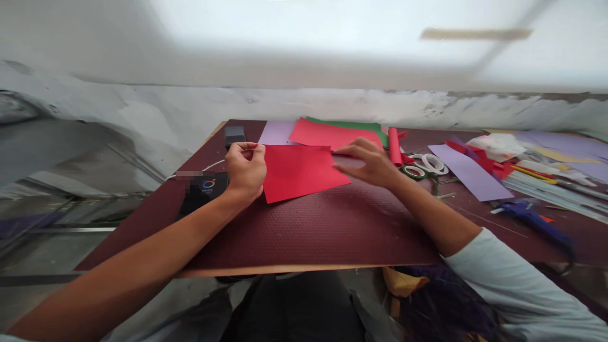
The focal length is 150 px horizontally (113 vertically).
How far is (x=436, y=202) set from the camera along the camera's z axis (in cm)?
24.1

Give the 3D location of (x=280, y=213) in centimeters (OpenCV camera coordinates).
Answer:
(-4.0, 11.0, 28.6)

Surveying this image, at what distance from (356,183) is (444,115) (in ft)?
2.309

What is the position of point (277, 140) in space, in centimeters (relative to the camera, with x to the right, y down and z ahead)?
(-7.7, -13.4, 48.5)

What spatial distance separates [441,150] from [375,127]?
0.241 m

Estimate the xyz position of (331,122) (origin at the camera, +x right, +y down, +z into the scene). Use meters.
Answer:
(0.117, -0.246, 0.565)

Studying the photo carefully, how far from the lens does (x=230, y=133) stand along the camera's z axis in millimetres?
426

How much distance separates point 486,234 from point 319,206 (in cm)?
25.0

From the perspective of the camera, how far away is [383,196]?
0.335 metres

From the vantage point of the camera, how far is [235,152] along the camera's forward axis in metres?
0.246

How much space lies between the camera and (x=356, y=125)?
568mm

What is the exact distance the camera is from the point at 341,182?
14.01 inches

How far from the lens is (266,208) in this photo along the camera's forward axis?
29.5 centimetres

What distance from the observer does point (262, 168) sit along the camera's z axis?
242 millimetres

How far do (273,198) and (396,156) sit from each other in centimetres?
38.2

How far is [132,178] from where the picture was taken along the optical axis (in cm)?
97.5
